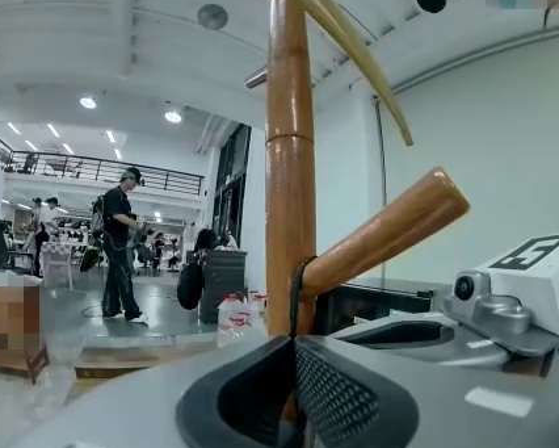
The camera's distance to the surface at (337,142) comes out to 1.652m.
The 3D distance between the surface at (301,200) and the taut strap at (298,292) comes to 0.056m.
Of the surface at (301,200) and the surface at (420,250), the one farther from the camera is the surface at (420,250).
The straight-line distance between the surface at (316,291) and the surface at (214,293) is 2.227m.
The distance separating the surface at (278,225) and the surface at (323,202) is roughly 1.661m.
